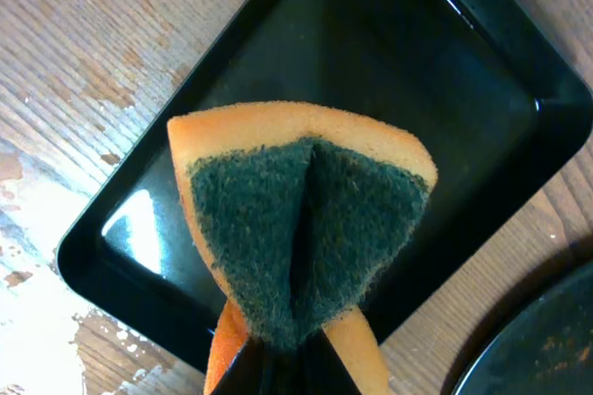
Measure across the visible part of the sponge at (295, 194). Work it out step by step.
Actual size ≈ 5.0 cm
Opposite edges: (273, 347), (309, 105)
Size in pixels = sqrt((309 - 273)^2 + (347 - 105)^2) = 245 px
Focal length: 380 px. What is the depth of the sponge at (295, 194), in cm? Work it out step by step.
Distance = focal length * actual size / size in pixels = 380 * 5.0 / 245 = 7.8 cm
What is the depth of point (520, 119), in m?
0.244
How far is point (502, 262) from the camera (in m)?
0.276
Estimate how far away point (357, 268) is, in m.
0.075
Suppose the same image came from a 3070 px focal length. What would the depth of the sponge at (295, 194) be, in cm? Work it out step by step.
Distance = focal length * actual size / size in pixels = 3070 * 5.0 / 245 = 62.7 cm
